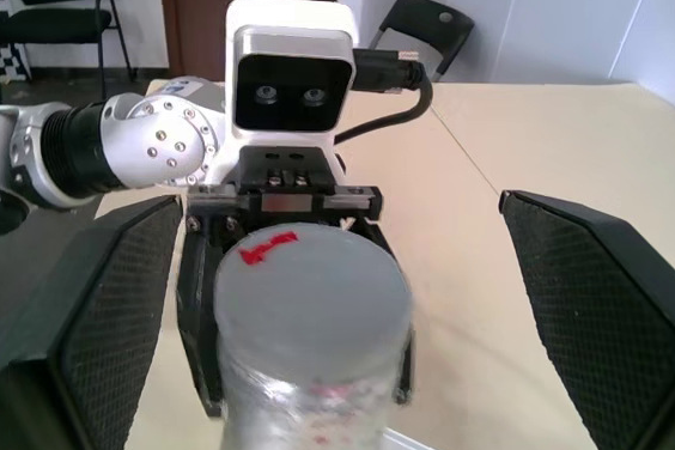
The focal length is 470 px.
will need to grip the grey lid, how wide is it
Report lengths in centimeters.
=> 4.4 centimetres
